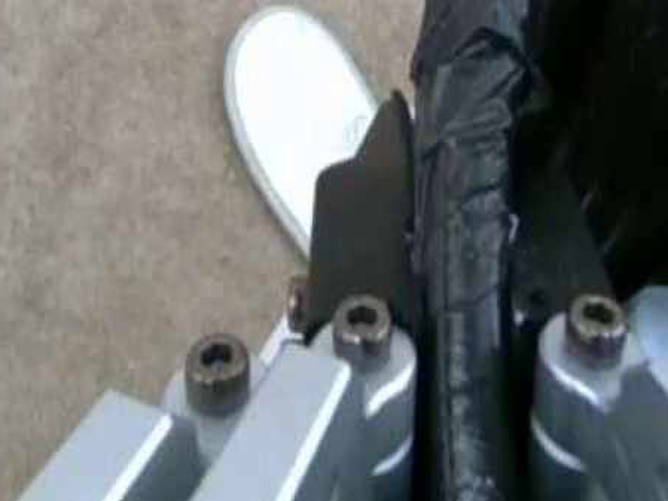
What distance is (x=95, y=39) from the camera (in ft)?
1.82

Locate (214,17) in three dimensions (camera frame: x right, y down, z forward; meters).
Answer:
(-0.095, -0.141, 0.580)

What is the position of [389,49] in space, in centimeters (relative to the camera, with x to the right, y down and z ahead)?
(4.7, -12.6, 59.8)

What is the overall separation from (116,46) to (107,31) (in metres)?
0.01

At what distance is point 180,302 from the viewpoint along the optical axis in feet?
1.60

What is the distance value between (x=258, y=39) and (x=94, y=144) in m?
0.13

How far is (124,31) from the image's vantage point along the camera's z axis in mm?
560

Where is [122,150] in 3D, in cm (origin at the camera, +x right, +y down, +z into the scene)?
(-14.9, -5.4, 52.2)

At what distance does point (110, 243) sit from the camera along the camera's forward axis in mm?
495

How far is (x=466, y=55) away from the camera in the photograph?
0.11 m

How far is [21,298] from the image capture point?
472 mm

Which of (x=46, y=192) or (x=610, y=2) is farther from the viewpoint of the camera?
(x=46, y=192)

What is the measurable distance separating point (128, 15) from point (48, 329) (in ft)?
0.66

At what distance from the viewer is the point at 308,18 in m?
0.56

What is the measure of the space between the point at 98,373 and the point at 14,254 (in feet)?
0.28

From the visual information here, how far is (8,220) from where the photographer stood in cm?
48.9

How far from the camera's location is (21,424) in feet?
1.46

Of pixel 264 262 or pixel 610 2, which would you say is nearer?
pixel 610 2

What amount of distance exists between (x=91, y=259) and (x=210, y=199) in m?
0.08

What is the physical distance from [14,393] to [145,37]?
221 millimetres
